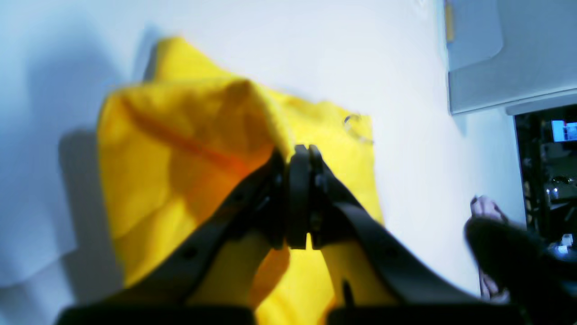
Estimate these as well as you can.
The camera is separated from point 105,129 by 13.2 centimeters.
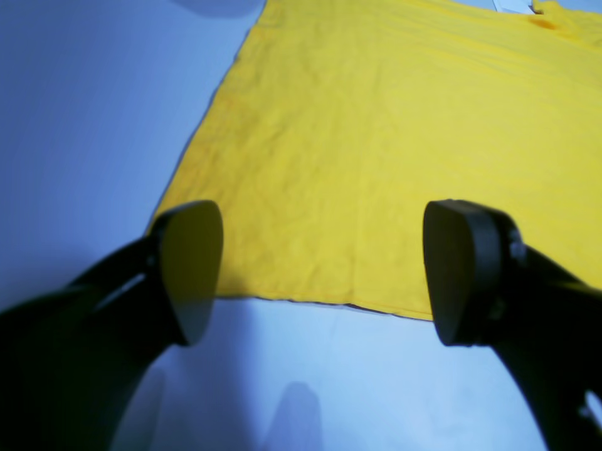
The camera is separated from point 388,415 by 16.6 centimeters.
